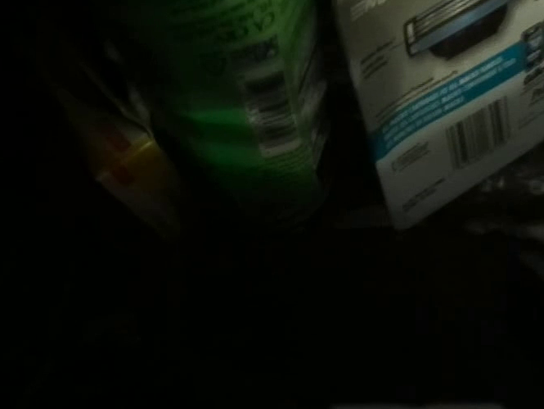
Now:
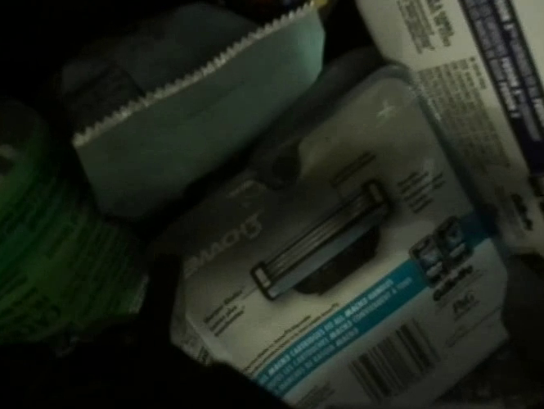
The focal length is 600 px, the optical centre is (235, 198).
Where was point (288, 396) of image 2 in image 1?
[394, 149]
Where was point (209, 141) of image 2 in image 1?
out of view
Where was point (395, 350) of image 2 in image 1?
[484, 122]
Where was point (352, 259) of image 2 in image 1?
[480, 31]
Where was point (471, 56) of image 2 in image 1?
out of view
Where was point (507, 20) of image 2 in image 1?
out of view
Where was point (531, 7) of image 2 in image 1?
out of view
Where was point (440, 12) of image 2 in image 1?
out of view
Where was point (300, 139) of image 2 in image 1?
out of view
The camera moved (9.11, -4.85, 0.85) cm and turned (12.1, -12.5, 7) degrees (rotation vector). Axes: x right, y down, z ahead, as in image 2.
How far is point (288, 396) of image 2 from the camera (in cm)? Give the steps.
Same point in image 1: (394, 149)
Lens distortion: small
Without the rotation = (394, 149) rotated by (-12.1, 12.5, -7) degrees = (546, 248)
Disparity in x = 546 - 288 = 258 px
Pixels from centre = 546 - 235 = 311 px
Depth = (focal length * move right - pixels from centre * move ahead) / disparity = (600 * 9.11 - 311 * 0.85) / 258 = (5466 - 264.35) / 258 = 5201.65 / 258 = 20.2 cm
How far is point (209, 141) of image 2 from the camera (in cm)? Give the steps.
Same point in image 1: out of view, so can't triangulate
Estimated depth: about 17.4 cm
